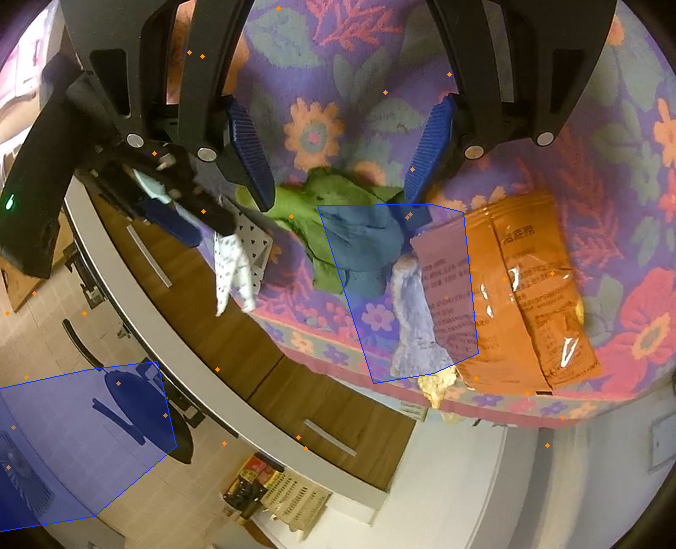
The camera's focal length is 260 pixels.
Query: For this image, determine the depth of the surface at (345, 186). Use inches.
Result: About 4.9 inches
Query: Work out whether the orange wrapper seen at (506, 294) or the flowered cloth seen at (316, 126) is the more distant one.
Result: The flowered cloth
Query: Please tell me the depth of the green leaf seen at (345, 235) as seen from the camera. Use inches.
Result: About 5.2 inches
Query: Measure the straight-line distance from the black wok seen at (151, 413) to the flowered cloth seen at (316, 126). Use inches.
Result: About 25.3 inches
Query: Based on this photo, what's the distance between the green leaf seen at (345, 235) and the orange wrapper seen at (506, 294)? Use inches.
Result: About 3.2 inches
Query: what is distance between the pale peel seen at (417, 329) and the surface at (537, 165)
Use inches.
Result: About 4.4 inches
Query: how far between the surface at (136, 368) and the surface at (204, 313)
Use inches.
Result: About 14.3 inches
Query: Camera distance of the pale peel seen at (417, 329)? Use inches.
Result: About 5.7 inches
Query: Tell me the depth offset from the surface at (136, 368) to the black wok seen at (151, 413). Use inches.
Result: About -3.4 inches
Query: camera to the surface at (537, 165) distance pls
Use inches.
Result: About 3.4 inches
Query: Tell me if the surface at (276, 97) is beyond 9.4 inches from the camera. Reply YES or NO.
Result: NO
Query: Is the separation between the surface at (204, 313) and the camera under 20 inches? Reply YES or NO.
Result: YES
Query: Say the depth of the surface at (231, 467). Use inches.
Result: About 27.8 inches
